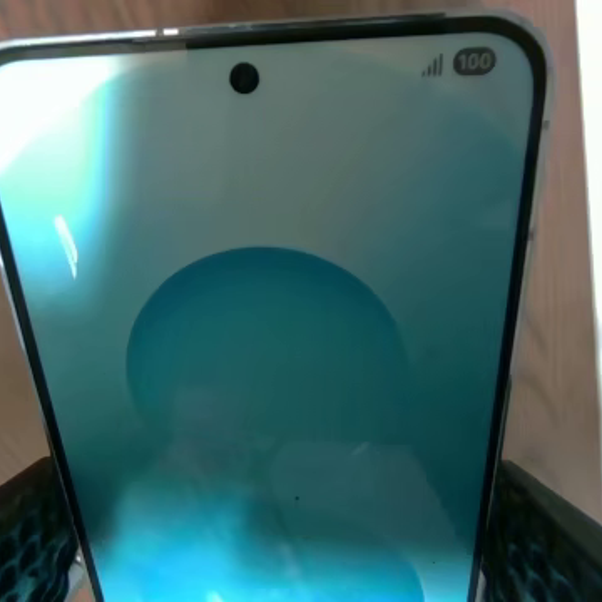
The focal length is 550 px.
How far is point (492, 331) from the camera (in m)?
0.077
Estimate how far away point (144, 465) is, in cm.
8.7
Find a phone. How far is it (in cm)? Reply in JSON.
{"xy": [256, 183], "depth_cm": 7.0}
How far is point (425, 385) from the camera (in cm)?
8.0
